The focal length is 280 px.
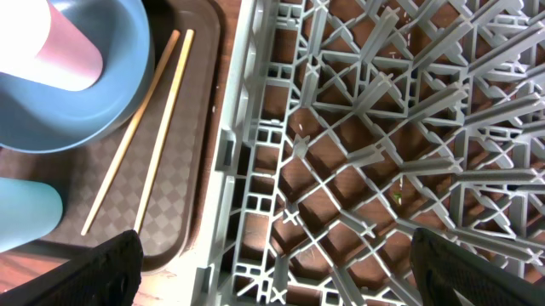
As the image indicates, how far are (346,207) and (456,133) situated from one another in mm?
127

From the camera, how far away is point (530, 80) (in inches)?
10.39

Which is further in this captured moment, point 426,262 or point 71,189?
point 71,189

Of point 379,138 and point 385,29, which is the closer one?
point 385,29

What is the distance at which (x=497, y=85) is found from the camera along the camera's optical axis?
0.897 feet

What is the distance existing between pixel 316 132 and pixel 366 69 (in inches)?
3.18

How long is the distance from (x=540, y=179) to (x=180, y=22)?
0.35 m

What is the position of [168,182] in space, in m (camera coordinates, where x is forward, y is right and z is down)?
(0.291, -0.107, 0.033)

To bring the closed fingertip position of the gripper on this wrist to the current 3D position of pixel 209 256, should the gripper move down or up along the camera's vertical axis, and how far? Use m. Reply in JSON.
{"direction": "down", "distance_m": 0.036}

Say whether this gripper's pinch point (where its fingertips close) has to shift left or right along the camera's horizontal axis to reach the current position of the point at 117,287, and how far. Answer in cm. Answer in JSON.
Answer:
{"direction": "left", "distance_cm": 4.7}

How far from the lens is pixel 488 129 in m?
0.26

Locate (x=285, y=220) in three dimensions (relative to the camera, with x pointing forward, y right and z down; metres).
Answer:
(0.265, 0.015, 0.066)

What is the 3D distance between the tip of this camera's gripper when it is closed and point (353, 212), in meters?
0.17

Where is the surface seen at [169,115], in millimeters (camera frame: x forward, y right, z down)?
(298, -109, -39)

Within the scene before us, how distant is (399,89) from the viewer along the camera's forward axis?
10.92 inches

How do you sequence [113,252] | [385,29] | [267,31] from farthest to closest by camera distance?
[267,31] > [385,29] > [113,252]

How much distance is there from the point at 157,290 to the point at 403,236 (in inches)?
10.02

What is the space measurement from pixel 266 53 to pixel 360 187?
0.541 ft

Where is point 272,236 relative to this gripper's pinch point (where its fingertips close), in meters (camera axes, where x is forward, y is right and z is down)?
(0.186, 0.003, 0.052)

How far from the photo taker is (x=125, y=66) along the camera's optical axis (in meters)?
0.31

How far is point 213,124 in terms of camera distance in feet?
0.98

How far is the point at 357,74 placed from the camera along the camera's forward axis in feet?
0.91

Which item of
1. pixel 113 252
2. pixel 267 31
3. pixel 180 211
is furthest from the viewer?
pixel 180 211

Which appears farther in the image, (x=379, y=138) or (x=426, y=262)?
(x=379, y=138)

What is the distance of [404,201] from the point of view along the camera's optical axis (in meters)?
0.28

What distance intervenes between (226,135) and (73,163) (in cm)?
21.0

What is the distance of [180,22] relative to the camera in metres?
0.31
